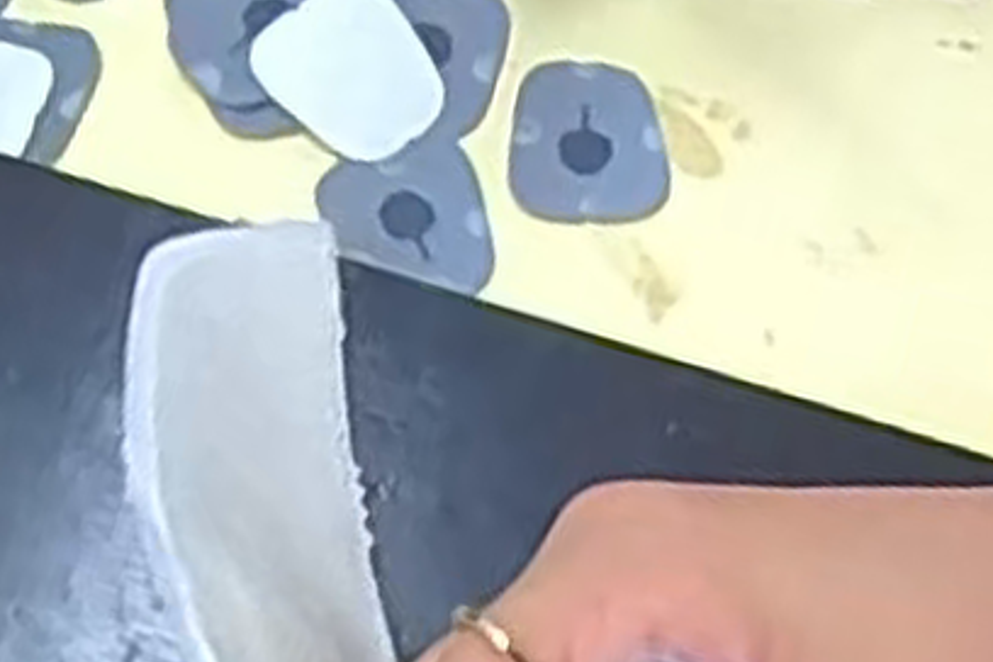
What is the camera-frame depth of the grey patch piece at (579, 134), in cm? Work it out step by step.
Edge pixels: (589, 64), (589, 226)
Real size parallel to the image plane ≈ 3.4 cm
Size in the image = 226 − 64 = 162 px
Focal length ≈ 1820 px
Distance from the camera = focal length × real size / size in the image = 1820 × 3.4 / 162 = 38.2 cm
